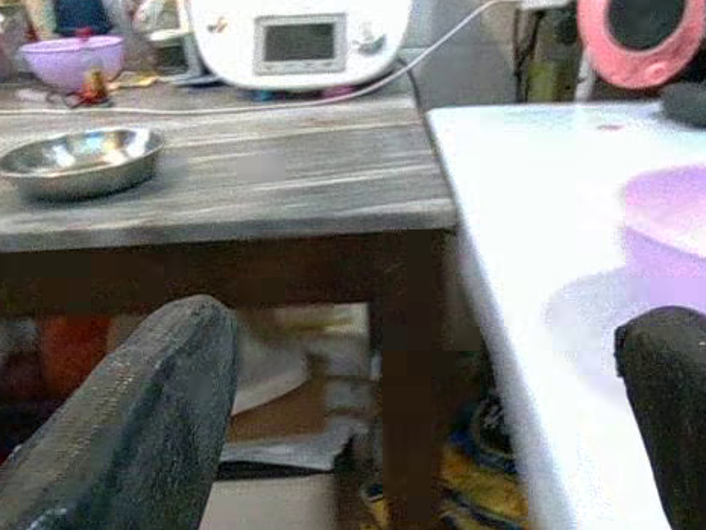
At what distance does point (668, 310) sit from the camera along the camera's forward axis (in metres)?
0.092

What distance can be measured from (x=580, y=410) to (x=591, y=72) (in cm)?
58.0

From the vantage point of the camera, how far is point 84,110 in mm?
782

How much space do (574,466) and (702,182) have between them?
171 millimetres

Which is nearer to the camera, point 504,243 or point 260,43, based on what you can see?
point 504,243

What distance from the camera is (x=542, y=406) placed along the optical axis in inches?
9.39

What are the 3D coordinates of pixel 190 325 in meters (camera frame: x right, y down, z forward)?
(-0.023, 0.009, 0.087)

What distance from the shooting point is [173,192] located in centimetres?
49.6

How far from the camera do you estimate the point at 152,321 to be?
8.9 cm

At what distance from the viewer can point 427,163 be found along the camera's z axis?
1.736ft

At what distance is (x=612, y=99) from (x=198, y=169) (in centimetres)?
48.2

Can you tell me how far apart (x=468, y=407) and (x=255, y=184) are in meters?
0.588

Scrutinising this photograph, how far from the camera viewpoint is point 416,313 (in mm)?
497

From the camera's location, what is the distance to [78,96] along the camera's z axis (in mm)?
862

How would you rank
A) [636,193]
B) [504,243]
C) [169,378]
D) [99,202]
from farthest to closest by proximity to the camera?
[99,202], [504,243], [636,193], [169,378]

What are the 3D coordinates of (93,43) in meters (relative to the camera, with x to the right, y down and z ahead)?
(-0.364, -0.310, 0.899)

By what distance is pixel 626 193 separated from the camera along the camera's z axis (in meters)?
0.281

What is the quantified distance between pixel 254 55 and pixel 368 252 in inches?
16.45

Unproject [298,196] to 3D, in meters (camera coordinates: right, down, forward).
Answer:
(-0.041, -0.051, 0.471)

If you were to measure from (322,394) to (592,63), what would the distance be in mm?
579

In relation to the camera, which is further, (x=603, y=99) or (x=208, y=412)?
(x=603, y=99)

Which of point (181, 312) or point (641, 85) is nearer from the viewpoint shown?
point (181, 312)

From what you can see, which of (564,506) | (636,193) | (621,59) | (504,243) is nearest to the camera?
(564,506)
